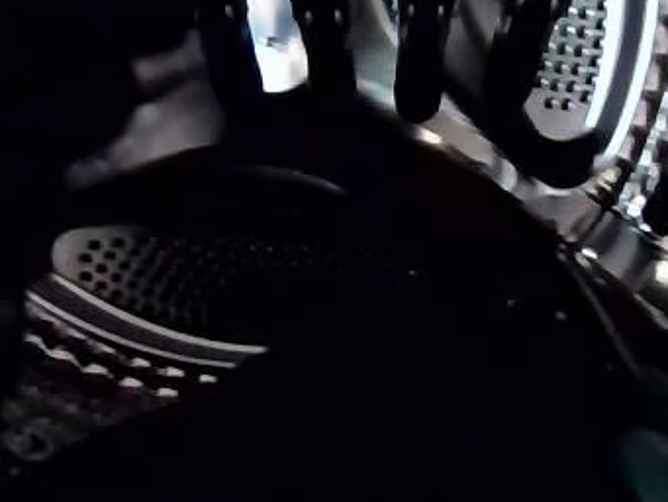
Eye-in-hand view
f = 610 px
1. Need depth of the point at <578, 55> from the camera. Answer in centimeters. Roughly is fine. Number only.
45
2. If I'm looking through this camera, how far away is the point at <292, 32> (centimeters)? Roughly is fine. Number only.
15
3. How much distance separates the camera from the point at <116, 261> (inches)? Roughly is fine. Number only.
20
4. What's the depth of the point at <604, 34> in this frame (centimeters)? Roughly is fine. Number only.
44
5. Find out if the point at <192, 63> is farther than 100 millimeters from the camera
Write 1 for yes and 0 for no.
1
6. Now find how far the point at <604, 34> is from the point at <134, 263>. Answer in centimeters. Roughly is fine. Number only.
40
